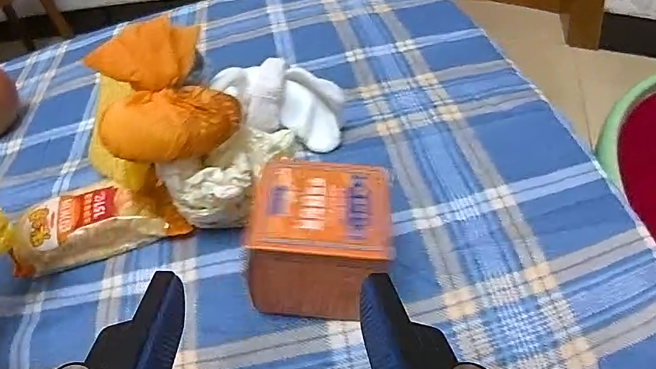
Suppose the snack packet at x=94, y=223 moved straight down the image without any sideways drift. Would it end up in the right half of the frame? no
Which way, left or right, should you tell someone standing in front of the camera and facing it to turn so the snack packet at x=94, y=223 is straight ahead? right
